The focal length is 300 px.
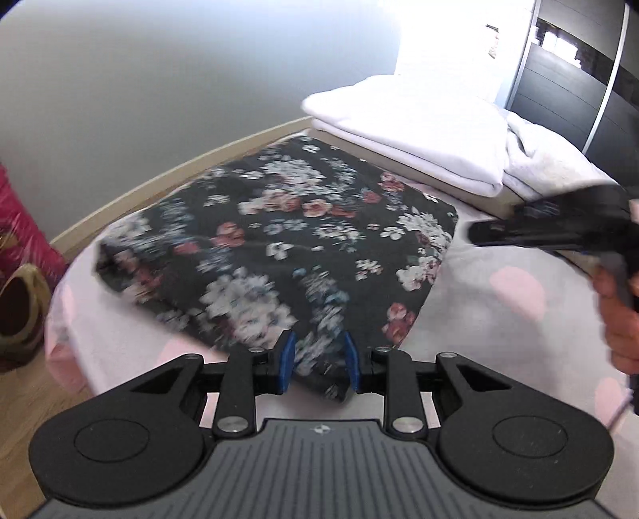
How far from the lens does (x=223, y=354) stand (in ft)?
0.595

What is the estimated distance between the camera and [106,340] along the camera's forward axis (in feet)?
0.601

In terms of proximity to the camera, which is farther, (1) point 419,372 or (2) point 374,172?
(2) point 374,172

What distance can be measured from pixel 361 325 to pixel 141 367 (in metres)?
0.156

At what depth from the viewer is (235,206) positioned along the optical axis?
0.234 metres

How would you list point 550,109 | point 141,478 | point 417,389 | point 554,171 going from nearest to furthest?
point 141,478 → point 417,389 → point 554,171 → point 550,109

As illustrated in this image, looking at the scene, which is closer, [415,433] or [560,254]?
[415,433]

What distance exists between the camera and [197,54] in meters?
0.877

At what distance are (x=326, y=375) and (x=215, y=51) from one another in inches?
51.11

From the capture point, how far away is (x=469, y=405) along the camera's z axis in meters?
0.061

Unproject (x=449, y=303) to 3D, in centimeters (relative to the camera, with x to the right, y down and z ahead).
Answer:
(11.0, 3.3, 23.4)

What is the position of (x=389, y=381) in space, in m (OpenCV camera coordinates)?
(0.020, 0.033, 0.079)

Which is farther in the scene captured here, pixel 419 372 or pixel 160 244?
pixel 160 244

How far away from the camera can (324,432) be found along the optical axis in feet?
0.187

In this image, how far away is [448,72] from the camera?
6.085 ft

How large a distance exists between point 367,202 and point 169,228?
16.6cm

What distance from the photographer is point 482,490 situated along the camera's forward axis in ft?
0.120

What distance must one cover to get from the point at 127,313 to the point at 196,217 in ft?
0.316

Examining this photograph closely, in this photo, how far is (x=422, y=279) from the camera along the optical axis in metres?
0.199

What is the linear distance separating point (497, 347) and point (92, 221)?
128.8 centimetres

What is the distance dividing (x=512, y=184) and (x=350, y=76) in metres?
1.824

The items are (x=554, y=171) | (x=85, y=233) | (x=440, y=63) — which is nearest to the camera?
(x=554, y=171)

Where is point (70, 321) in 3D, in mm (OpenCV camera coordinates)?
(-220, 51, 188)
